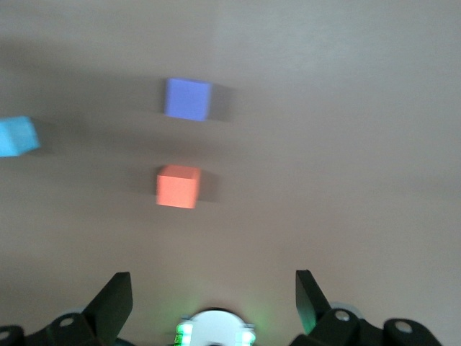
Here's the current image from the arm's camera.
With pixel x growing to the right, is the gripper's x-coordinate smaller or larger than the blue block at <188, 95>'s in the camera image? Larger
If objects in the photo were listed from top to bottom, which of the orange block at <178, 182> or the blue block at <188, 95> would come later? The orange block
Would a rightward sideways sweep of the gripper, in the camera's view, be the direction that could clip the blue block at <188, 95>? No
